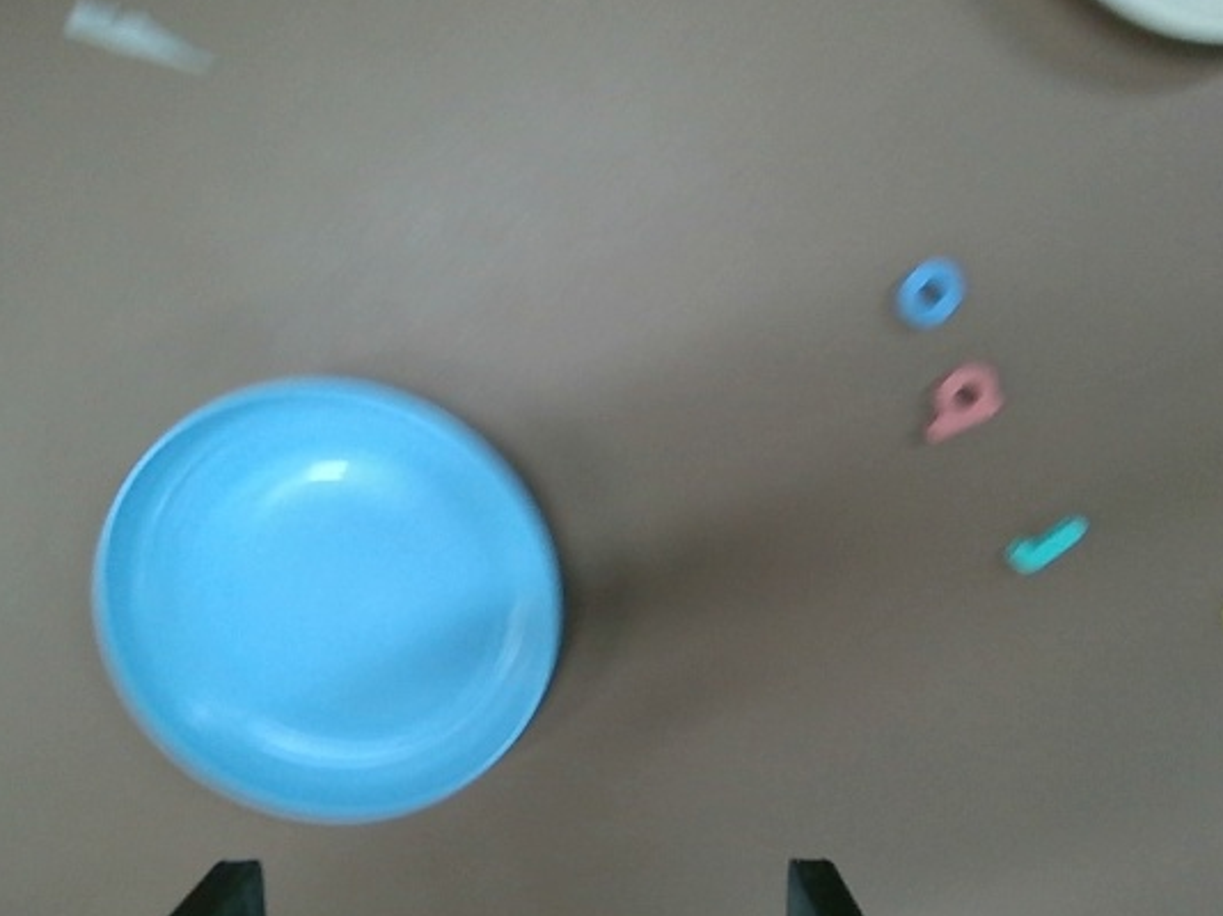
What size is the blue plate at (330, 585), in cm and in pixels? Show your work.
Real span ~ 19.8 cm
Edges: (95, 601), (559, 601)
Apparent span = 559 - 95 = 464 px
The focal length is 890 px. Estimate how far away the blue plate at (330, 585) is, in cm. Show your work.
Depth = focal length * real span / apparent span = 890 * 19.8 / 464 = 38.0 cm
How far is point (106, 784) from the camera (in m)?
0.424
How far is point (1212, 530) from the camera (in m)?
0.409
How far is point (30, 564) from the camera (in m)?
0.397
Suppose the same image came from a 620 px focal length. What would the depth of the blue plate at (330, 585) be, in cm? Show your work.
Depth = focal length * real span / apparent span = 620 * 19.8 / 464 = 26.5 cm
